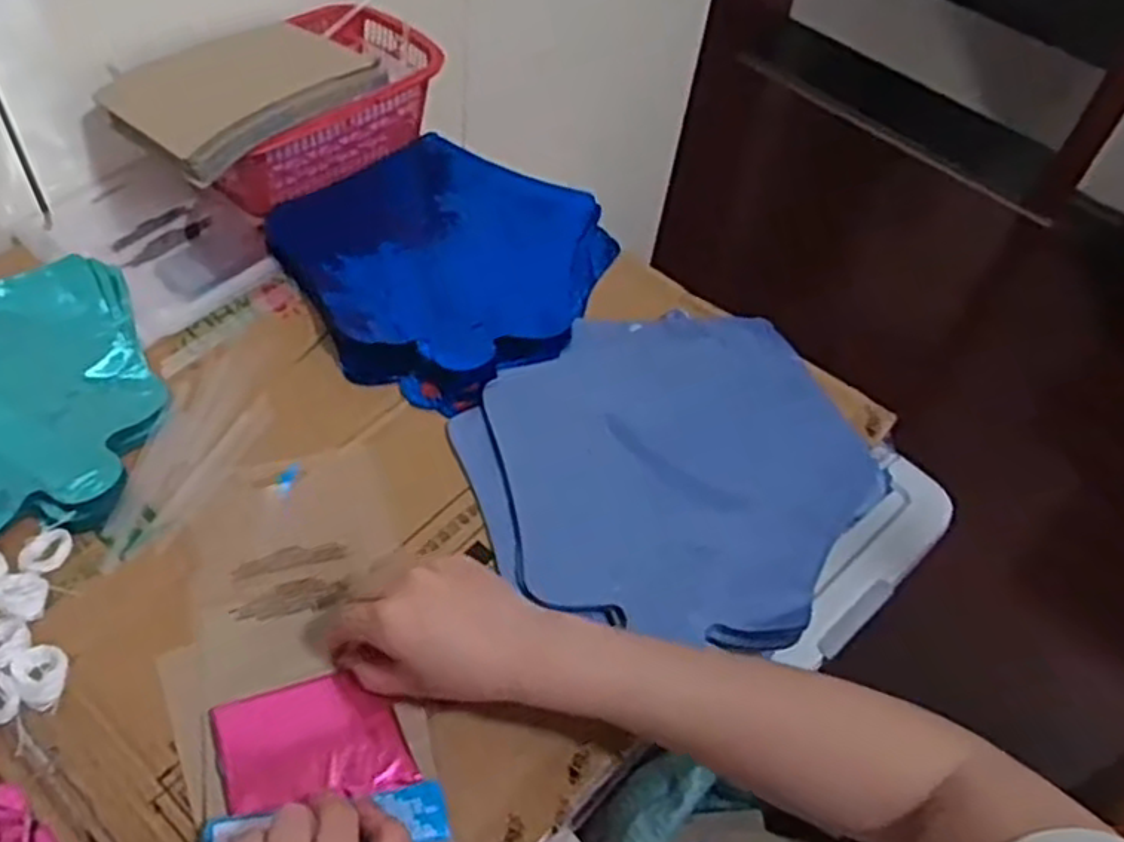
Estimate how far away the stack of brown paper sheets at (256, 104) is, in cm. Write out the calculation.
Edges: (95, 100), (386, 73)
Real span ≈ 22.1 cm
Apparent span = √((386 - 95)² + (100 - 73)²) = 292 px
Focal length ≈ 930 px
Distance = focal length × real span / apparent span = 930 × 22.1 / 292 = 70.4 cm
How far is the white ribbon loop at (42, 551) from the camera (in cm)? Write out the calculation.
Edges: (19, 552), (72, 552)
Real span ≈ 3.0 cm
Apparent span = 72 - 19 = 53 px
Distance = focal length × real span / apparent span = 930 × 3.0 / 53 = 52.6 cm
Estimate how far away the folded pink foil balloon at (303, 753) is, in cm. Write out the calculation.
Edges: (216, 762), (401, 726)
Real span ≈ 9.6 cm
Apparent span = √((401 - 216)² + (762 - 726)²) = 188 px
Distance = focal length × real span / apparent span = 930 × 9.6 / 188 = 47.5 cm
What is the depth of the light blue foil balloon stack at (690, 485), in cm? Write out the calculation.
Edges: (466, 476), (884, 479)
Real span ≈ 26.9 cm
Apparent span = √((884 - 466)² + (479 - 476)²) = 418 px
Distance = focal length × real span / apparent span = 930 × 26.9 / 418 = 59.8 cm
